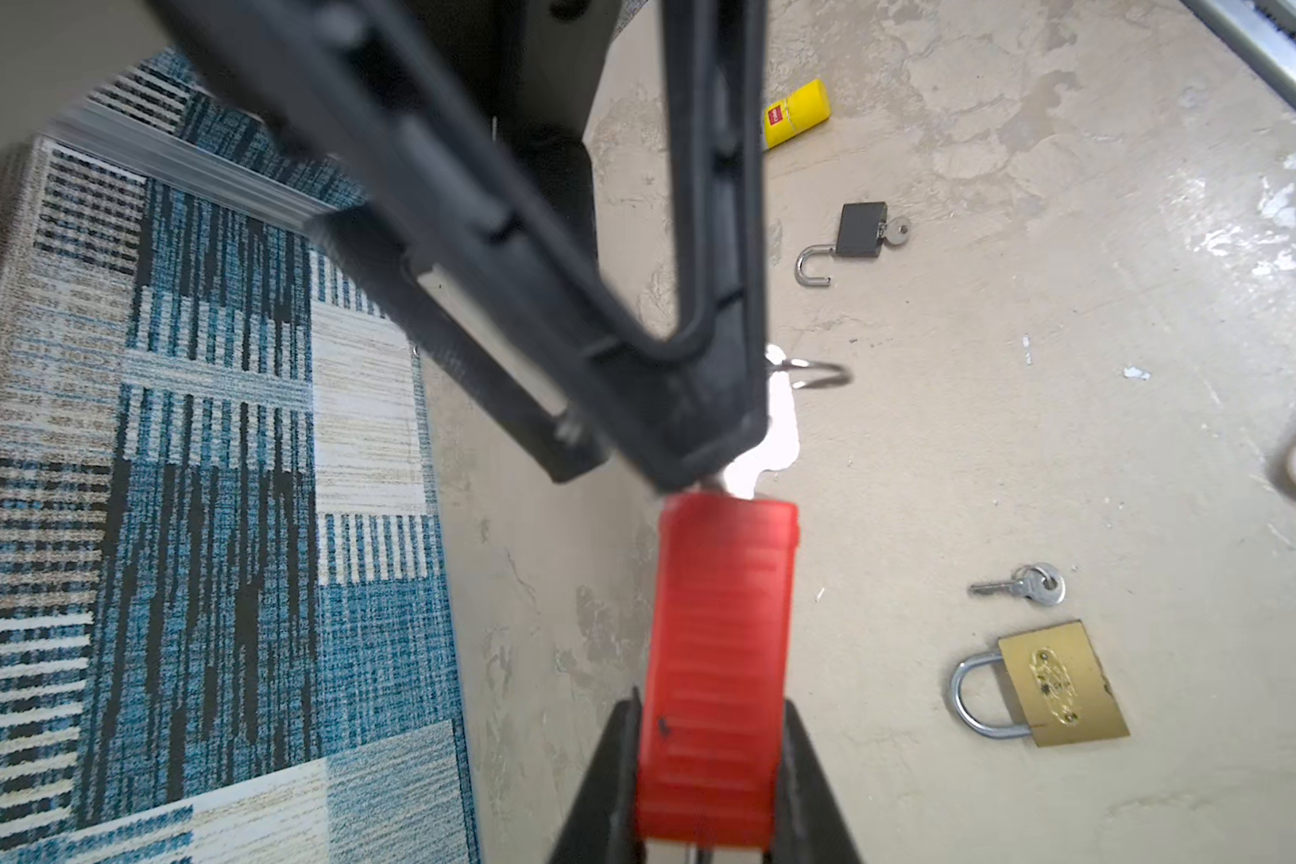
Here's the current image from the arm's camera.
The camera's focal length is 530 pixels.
Q1. Pushing the brass padlock from its right side in the image, would it travel toward the middle or the edge of the photo?
A1. the middle

Q2. Which side of the brass padlock do I nudge, right or left, so it ends up farther from the middle of the image?
A2. left

